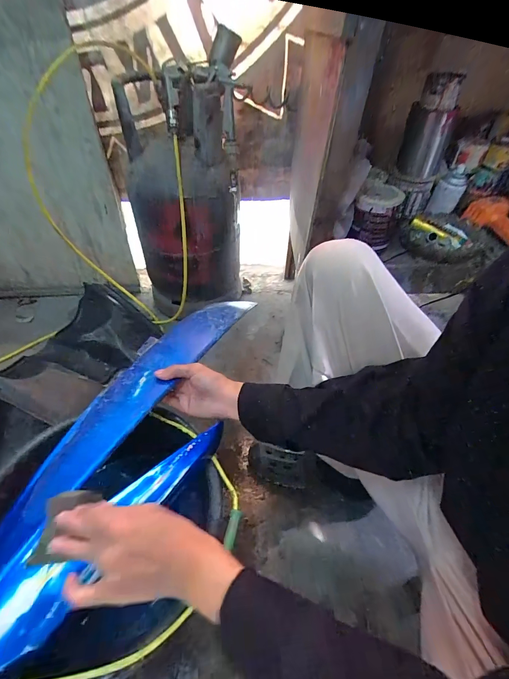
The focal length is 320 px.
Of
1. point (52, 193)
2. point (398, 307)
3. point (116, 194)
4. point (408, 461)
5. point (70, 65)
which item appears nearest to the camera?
point (408, 461)

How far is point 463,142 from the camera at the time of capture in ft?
2.822

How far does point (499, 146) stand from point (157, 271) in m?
0.980

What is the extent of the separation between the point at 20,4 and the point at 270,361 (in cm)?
92.6

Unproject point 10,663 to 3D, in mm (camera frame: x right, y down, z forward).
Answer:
(-243, 322, 322)

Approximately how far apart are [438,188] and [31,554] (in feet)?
3.442

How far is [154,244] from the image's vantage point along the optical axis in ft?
2.896

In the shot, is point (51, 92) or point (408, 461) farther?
point (51, 92)

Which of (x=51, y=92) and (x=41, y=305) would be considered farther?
(x=41, y=305)

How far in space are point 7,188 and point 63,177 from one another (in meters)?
0.199

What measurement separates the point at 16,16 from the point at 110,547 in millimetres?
982

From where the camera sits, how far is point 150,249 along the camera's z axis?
89.7cm

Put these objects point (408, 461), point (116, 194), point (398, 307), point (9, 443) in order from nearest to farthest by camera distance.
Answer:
point (408, 461), point (398, 307), point (9, 443), point (116, 194)

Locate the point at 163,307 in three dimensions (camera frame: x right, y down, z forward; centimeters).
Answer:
(-29.6, -10.4, 105.6)

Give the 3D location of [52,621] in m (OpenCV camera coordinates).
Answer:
(-0.210, 0.293, 0.336)

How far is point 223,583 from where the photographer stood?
30.2cm

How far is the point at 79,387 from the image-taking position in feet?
2.486

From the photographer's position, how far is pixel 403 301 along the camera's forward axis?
1.383ft

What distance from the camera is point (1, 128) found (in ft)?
2.941

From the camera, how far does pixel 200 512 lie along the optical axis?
1.373 feet

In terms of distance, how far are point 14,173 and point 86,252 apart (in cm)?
30.0

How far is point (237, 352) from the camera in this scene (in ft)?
2.976

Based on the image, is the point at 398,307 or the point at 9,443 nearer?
the point at 398,307
